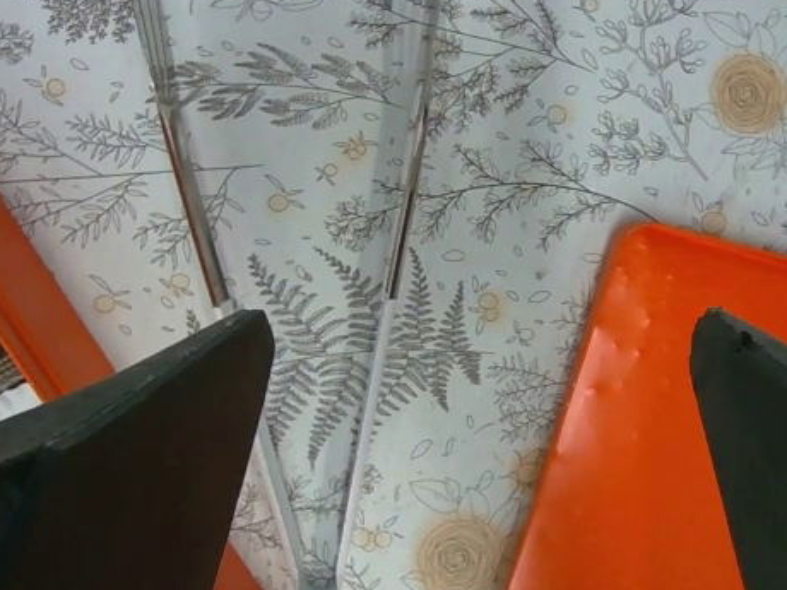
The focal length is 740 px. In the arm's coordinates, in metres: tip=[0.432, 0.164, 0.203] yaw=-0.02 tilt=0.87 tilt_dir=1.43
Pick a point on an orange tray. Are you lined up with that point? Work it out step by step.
Orange tray: pixel (627, 556)
Where the gripper would land if it went straight down: (426, 266)
Gap right in the image ~ 0.097 m
Gap up in the image ~ -0.144 m
Image right, in the arm's axes = (cos(yaw), sin(yaw)) = (cos(-0.02), sin(-0.02)) = (1.000, -0.020)
Image up, in the arm's axes = (-sin(yaw), cos(yaw)) = (0.020, 1.000)
Move = gap right * image right + gap up * image up = 0.097 * (1.000, -0.020) + (-0.144) * (0.020, 1.000) = (0.094, -0.146) m
Goal = tip + move = (0.432, 0.164) + (0.094, -0.146) = (0.526, 0.018) m
Length of the move = sqrt(0.094**2 + (-0.146)**2) = 0.174 m
Lined up (within 0.02 m)? 0.174 >= 0.02, so no
